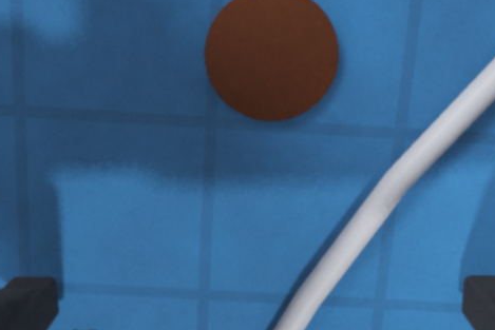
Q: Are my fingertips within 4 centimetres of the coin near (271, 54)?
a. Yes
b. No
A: b
